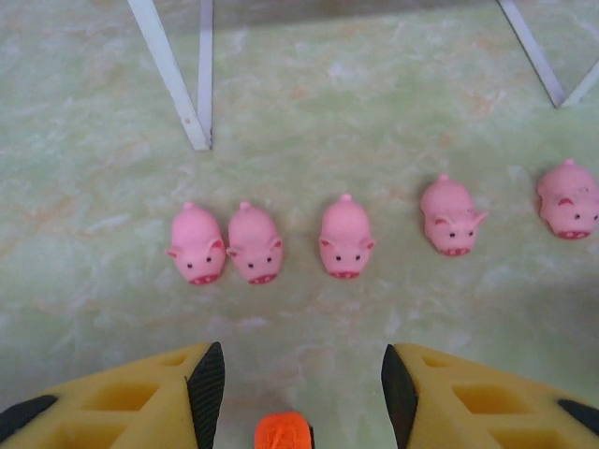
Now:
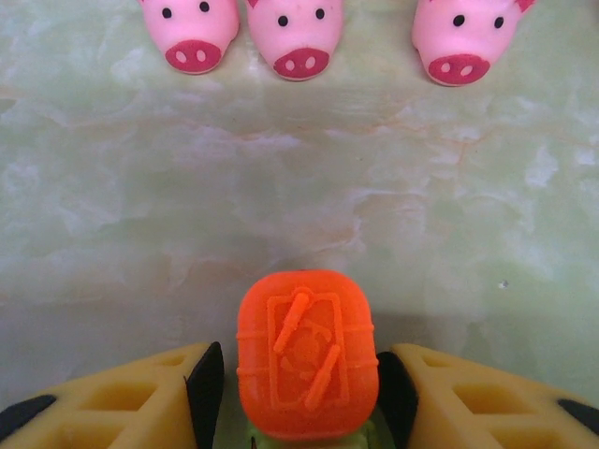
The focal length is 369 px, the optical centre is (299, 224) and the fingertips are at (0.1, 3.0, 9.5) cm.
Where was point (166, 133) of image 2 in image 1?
[192, 323]
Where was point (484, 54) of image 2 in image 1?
[354, 270]
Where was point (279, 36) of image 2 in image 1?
[249, 271]
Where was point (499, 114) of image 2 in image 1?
[370, 292]
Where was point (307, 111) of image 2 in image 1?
[268, 302]
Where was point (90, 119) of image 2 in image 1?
[147, 318]
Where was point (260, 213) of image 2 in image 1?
[249, 367]
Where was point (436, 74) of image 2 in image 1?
[335, 275]
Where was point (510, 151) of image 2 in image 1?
[376, 315]
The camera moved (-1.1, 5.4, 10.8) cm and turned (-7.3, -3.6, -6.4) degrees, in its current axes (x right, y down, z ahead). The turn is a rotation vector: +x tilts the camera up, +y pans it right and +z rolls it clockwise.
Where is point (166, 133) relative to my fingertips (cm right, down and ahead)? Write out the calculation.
Same point in image 1: (192, 323)
Lens distortion: small
With the camera's turn undone = (192, 323) rotated by (7.3, 3.6, 6.4) degrees = (212, 262)
Shift in y = 262 - 133 = 129 px
Pixels from centre = 262 - 224 = 38 px
Depth = (focal length * move down - pixels from centre * move ahead) / shift = (369 * 5.4 - 38 * 10.8) / 129 = (1992.6 - 410.4) / 129 = 1582.2 / 129 = 12.3 cm
Right of the camera = (x - centre x) * depth / focal length = (166 - 299) * 12.3 / 369 = -4.4 cm
Down from the camera = (y - centre y) * depth / focal length = (133 - 224) * 12.3 / 369 = -3.0 cm
From the fingertips = (right, down, depth) - fingertips = (-4.4, -3.0, 12.3) - (0.1, 3.0, 9.5) = (-4.5, -6.0, 2.8) cm
Is that point where the fingertips would close? no
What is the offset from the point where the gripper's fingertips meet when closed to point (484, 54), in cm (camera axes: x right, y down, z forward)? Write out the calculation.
Same point in image 1: (354, 270)
Lens distortion: small
With the camera's turn undone = (354, 270) rotated by (7.3, 3.6, 6.4) degrees = (374, 230)
Shift in y = 230 - 54 = 176 px
Pixels from centre = 230 - 224 = 6 px
Depth = (focal length * move down - pixels from centre * move ahead) / shift = (369 * 5.4 - 6 * 10.8) / 176 = (1992.6 - 64.8) / 176 = 1927.8 / 176 = 11.0 cm
Right of the camera = (x - centre x) * depth / focal length = (484 - 299) * 11.0 / 369 = 5.5 cm
Down from the camera = (y - centre y) * depth / focal length = (54 - 224) * 11.0 / 369 = -5.1 cm
From the fingertips = (right, down, depth) - fingertips = (5.5, -5.1, 11.0) - (0.1, 3.0, 9.5) = (5.4, -8.1, 1.5) cm
Is that point where the fingertips would close? no
